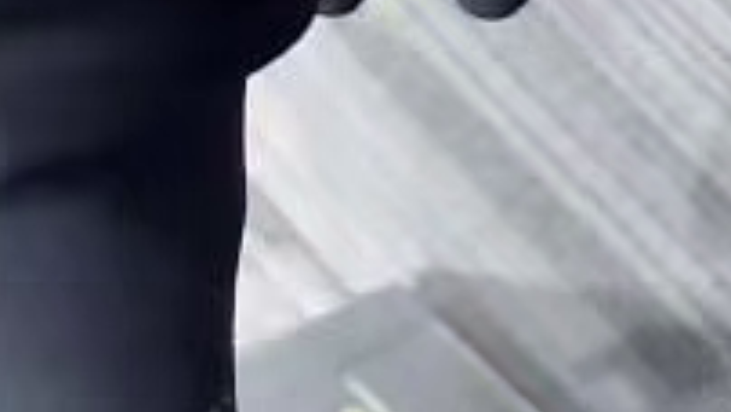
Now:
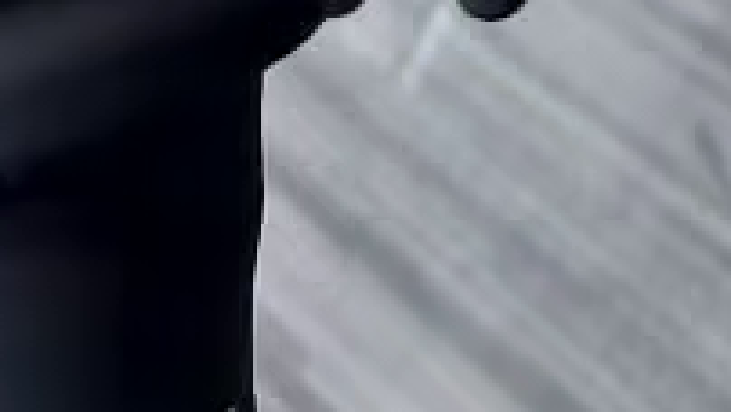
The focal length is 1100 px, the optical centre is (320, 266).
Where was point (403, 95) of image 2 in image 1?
out of view
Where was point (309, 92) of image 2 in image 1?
out of view
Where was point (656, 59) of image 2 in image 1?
out of view
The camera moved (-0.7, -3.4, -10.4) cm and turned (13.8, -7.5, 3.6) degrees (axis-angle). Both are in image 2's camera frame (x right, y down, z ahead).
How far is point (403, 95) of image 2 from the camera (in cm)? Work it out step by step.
Match in image 1: out of view, so can't triangulate
Depth by eye ≈ 70.2 cm
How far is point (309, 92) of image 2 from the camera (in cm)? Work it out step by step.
Match in image 1: out of view, so can't triangulate
Depth by eye ≈ 74.5 cm
